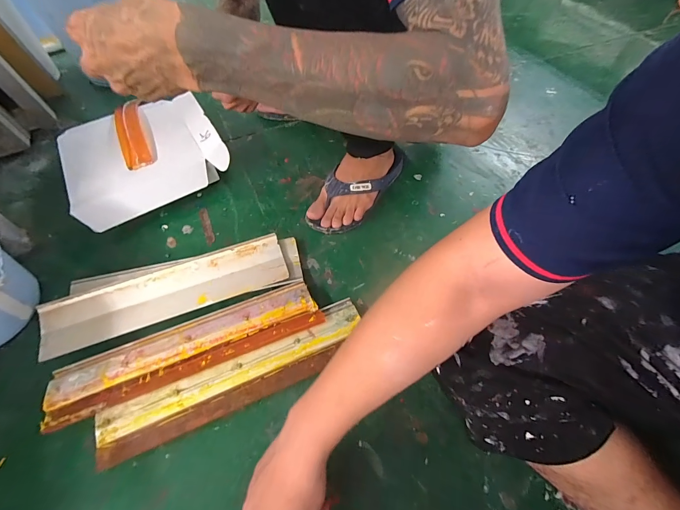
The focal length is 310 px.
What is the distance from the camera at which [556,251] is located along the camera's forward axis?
220mm

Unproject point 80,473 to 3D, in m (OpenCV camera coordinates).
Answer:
(-0.354, 0.299, 0.425)

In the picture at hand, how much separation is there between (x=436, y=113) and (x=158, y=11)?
0.241 meters

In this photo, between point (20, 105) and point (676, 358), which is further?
point (20, 105)

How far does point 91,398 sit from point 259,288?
0.911ft

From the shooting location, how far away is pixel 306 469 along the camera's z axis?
0.977ft

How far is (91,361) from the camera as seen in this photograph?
0.480 metres

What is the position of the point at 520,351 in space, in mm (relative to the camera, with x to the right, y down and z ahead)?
(191, 102, 328)

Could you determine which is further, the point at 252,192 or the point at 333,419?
the point at 252,192

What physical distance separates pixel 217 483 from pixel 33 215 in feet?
2.179

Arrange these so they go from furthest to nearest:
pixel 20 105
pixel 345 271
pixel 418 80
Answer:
pixel 20 105 > pixel 345 271 > pixel 418 80

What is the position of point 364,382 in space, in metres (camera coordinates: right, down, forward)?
(0.023, 0.118, 0.290)

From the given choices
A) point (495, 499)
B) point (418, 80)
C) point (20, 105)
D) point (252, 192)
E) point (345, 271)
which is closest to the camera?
point (418, 80)

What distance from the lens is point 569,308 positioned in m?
0.349

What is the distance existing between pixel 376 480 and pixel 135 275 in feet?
1.654

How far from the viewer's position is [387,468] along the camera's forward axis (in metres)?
0.415

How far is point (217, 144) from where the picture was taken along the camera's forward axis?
0.657m

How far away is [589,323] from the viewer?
0.336m

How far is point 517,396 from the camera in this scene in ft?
1.078

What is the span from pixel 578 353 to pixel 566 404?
54 mm

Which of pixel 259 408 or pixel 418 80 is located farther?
pixel 259 408

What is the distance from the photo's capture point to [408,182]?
2.311ft

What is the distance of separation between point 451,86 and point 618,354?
1.060 ft
